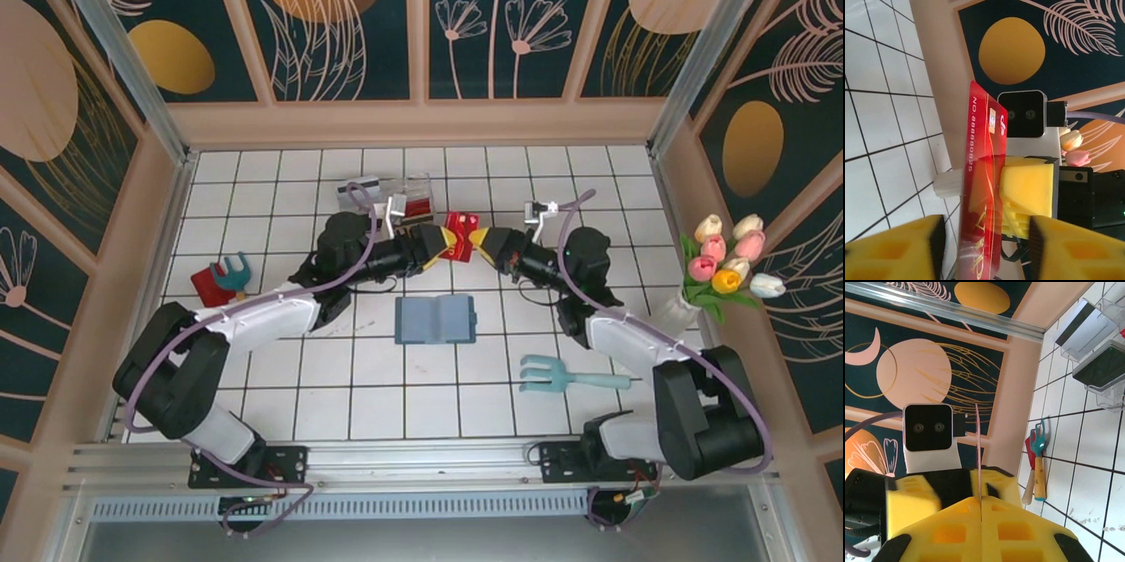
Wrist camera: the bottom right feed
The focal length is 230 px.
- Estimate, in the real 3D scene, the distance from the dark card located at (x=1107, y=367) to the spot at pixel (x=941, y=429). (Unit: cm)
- 25 centimetres
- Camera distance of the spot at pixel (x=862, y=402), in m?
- 0.74 metres
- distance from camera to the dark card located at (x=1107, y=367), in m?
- 0.32 metres
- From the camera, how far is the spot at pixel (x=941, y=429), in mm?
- 207 millimetres
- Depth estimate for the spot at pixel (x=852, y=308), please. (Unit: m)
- 0.75 metres
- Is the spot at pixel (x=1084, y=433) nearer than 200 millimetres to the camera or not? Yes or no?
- no
